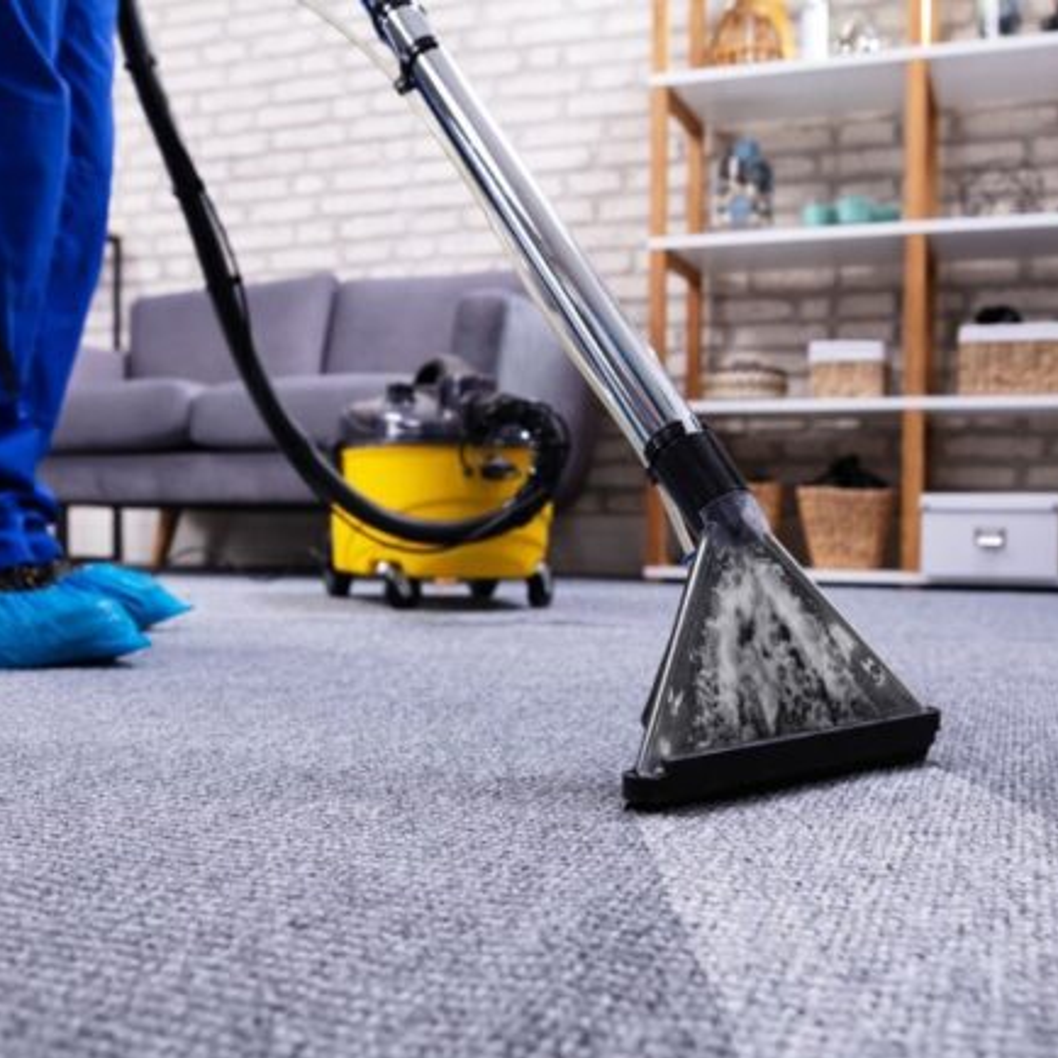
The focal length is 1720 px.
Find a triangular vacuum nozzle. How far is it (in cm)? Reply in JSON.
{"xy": [766, 678], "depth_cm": 150.5}
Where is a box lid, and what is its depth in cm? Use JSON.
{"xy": [1051, 332], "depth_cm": 349.5}
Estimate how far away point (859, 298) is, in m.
4.008
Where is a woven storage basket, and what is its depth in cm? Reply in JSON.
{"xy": [1047, 359], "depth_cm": 350.8}
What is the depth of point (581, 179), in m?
4.270
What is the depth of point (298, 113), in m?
4.614
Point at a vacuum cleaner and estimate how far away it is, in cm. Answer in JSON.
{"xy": [444, 481], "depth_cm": 278.4}
